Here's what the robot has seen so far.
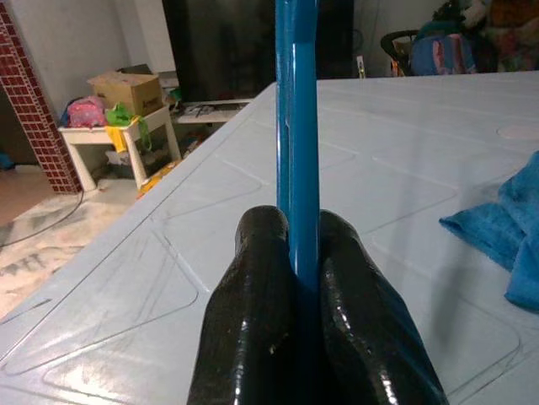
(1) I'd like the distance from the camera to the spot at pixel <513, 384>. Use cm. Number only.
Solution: 15
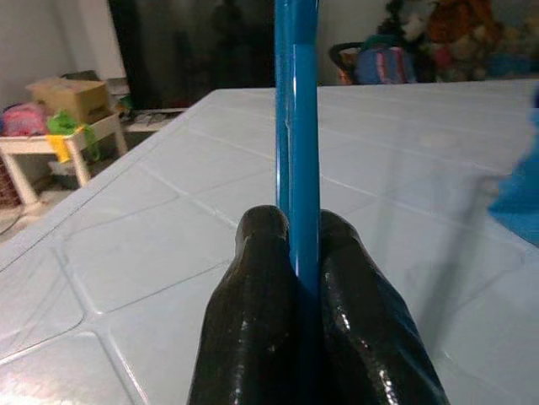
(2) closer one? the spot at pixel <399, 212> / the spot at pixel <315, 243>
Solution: spot at pixel <315, 243>
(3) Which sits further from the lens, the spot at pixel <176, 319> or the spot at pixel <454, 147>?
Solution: spot at pixel <454, 147>
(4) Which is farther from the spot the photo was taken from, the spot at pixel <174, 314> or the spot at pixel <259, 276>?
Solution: spot at pixel <174, 314>
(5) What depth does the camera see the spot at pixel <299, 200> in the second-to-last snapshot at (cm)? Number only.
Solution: 7
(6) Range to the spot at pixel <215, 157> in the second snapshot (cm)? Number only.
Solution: 41
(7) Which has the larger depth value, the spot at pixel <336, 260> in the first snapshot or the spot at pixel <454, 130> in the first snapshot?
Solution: spot at pixel <454, 130> in the first snapshot
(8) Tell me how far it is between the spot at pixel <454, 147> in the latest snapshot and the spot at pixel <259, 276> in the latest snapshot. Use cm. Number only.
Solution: 40
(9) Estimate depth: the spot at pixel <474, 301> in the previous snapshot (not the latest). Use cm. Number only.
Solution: 19
